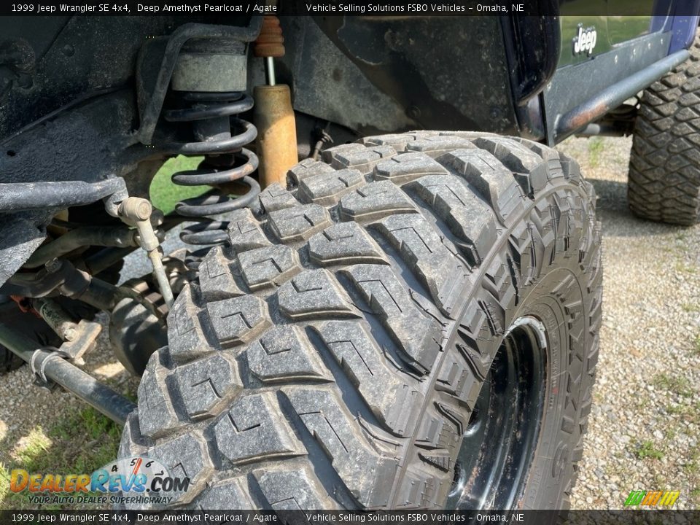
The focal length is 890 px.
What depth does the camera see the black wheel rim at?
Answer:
115.9 cm
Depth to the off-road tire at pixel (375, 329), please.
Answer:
88.0 cm
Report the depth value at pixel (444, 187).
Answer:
95.6 cm
